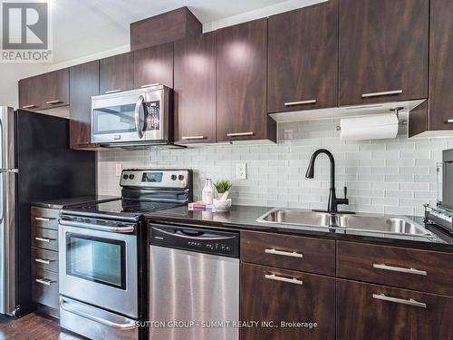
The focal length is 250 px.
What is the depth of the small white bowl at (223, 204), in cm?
178.6
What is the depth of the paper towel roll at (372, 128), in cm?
152.0
